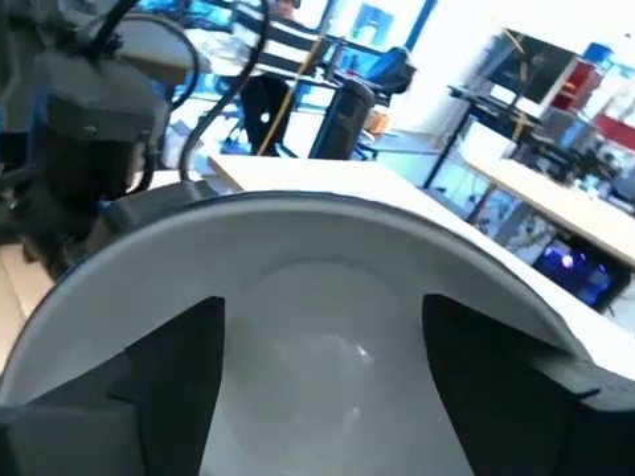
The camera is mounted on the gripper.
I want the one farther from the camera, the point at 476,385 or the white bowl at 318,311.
the white bowl at 318,311

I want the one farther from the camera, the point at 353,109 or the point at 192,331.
the point at 353,109

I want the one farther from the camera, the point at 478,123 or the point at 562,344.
the point at 478,123

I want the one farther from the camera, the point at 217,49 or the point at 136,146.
the point at 217,49

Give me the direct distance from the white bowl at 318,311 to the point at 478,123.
about 338.0 cm

